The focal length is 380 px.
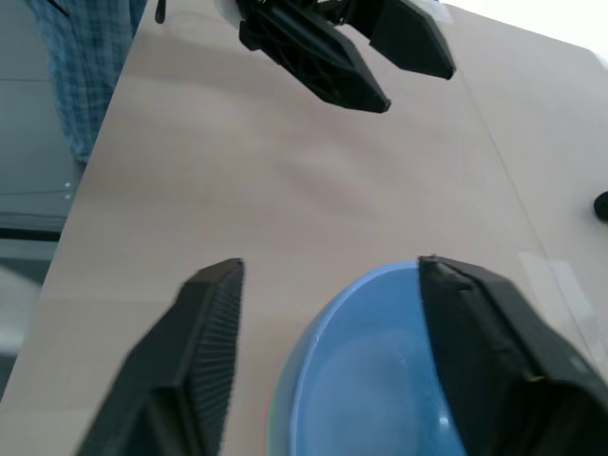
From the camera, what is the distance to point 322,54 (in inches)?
6.70

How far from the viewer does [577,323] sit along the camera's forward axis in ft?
1.04

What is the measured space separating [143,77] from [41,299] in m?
0.20

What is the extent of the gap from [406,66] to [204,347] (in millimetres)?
222

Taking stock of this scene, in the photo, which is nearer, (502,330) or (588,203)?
(502,330)

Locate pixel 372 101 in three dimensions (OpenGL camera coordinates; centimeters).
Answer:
(3.4, 5.9, -17.4)

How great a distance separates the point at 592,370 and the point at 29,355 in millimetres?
232

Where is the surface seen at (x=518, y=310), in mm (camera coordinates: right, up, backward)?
(40, -15, -67)

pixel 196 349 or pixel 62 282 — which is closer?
pixel 196 349

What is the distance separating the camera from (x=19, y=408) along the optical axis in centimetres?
17.9

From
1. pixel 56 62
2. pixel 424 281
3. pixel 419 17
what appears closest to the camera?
pixel 424 281

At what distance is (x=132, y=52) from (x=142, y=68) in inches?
0.84

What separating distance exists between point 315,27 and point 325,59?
0.049 ft

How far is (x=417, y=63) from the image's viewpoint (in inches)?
8.87

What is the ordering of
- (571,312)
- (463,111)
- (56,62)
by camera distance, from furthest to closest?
(56,62)
(463,111)
(571,312)

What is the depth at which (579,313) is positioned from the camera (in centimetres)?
32.5

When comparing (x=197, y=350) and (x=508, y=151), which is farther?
(x=508, y=151)

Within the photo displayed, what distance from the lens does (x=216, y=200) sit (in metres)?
0.27

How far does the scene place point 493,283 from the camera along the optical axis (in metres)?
0.07

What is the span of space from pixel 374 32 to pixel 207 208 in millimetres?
159

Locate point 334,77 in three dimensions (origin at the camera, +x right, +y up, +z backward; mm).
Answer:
(17, 71, -175)

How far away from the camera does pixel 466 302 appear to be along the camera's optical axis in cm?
7.2

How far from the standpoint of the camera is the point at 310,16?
0.560 ft
